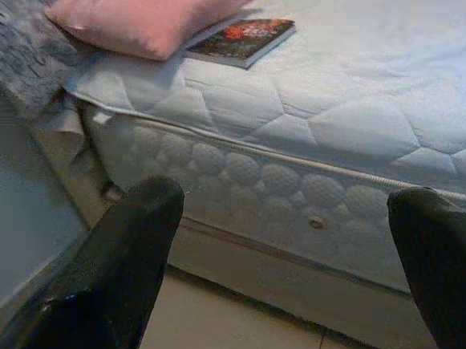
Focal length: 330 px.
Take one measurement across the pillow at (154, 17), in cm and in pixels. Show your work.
True span ≈ 33.3 cm
Endpoints: (49, 17), (226, 17)
Span in pixels = 226 - 49 = 177 px
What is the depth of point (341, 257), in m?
0.53
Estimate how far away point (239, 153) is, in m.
0.53
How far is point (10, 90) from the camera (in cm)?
55.4
